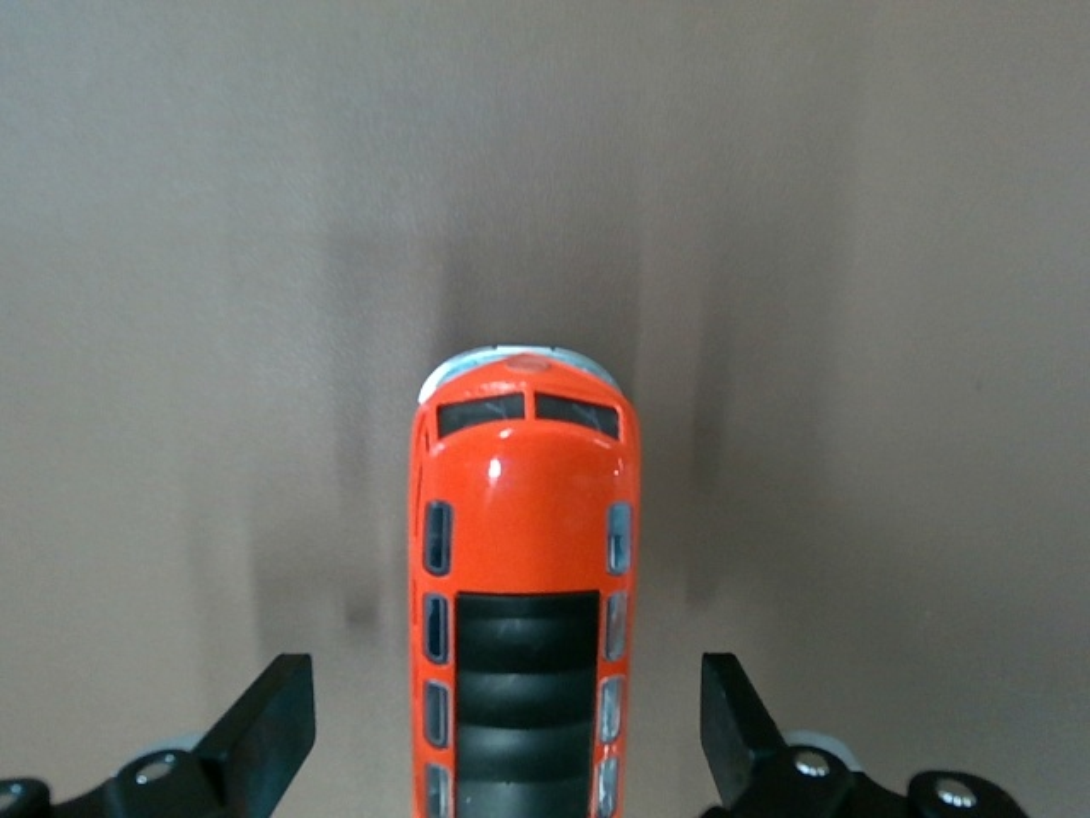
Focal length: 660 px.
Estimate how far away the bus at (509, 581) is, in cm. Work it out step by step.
Real size ≈ 4.5 cm
Endpoints: (409, 581), (634, 581)
Size in the image = 634 − 409 = 225 px
Distance = focal length × real size / size in the image = 660 × 4.5 / 225 = 13.2 cm
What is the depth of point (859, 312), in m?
0.17
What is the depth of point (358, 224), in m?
0.16
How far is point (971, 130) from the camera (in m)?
0.17
